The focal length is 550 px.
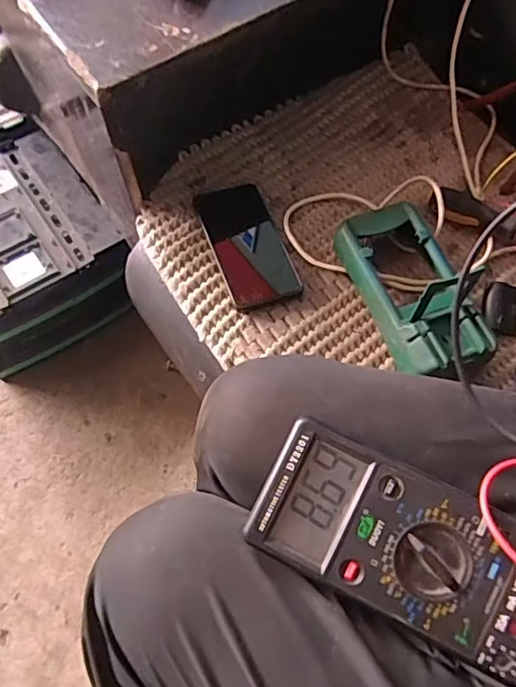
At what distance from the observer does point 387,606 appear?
31.6 cm

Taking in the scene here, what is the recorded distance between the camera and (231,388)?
40.7cm

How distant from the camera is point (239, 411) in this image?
389 millimetres

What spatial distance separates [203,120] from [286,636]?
0.593m

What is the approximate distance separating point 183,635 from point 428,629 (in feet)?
0.468

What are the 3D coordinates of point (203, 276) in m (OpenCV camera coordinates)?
(-0.060, -0.074, 0.625)

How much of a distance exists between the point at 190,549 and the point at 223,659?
0.065 meters

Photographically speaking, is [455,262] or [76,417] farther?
[76,417]

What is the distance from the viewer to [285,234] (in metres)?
0.657

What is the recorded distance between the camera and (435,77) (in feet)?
2.591

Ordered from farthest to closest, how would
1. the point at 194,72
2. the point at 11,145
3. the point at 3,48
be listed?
the point at 11,145
the point at 3,48
the point at 194,72

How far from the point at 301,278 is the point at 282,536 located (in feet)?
1.150

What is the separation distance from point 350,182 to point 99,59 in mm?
320

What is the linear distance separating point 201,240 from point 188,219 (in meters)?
0.036

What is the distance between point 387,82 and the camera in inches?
29.78

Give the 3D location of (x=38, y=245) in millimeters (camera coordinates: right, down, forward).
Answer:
(-346, -154, 885)

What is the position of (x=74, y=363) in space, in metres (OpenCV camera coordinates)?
(-0.321, 0.036, 0.973)

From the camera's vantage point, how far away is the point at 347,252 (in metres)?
0.597

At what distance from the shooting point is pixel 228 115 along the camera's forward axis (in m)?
0.721

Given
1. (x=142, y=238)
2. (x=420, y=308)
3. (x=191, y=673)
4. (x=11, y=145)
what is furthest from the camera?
(x=11, y=145)

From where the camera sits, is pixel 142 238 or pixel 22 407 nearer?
pixel 142 238

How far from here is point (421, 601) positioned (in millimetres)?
313

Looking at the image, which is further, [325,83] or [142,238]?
[325,83]
